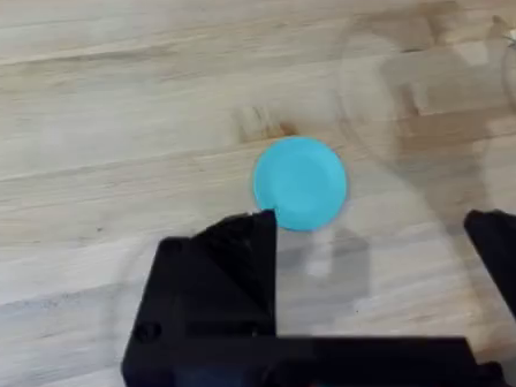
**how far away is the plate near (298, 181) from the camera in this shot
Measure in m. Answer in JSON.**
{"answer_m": 0.512}

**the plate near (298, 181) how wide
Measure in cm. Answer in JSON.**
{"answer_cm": 11.3}

